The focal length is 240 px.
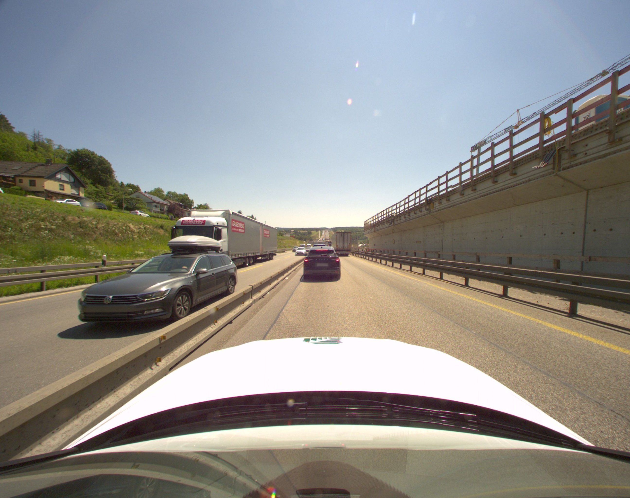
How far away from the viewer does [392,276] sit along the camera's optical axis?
12.3 m

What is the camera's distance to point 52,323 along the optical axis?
16.2 ft

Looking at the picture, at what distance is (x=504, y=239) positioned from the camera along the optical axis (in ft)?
40.5

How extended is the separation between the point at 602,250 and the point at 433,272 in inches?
266

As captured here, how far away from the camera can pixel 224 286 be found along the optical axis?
732 cm

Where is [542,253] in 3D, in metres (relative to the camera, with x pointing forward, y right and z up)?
(10.21, 9.65, -0.25)

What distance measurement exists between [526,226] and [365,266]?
32.5ft

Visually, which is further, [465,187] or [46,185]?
[46,185]

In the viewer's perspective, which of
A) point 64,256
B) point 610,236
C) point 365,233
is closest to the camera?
point 610,236

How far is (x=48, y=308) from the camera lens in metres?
6.17

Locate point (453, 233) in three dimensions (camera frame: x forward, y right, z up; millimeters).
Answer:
(17170, 9771, 1052)

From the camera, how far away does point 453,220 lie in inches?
680

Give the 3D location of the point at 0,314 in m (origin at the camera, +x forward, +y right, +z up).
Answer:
(5.62, -7.61, -1.57)

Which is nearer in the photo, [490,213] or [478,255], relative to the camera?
[478,255]

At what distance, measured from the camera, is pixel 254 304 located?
6.44 metres

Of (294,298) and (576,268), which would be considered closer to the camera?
(294,298)

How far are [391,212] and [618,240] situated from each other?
21112 mm

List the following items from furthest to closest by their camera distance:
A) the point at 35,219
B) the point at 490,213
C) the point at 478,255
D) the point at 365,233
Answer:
the point at 365,233 > the point at 35,219 > the point at 490,213 > the point at 478,255

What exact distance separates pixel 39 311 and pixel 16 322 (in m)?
1.13

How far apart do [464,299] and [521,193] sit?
7.32 meters

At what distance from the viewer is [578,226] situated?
28.7 ft

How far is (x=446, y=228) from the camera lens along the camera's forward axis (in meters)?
18.1

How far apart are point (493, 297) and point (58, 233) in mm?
34549
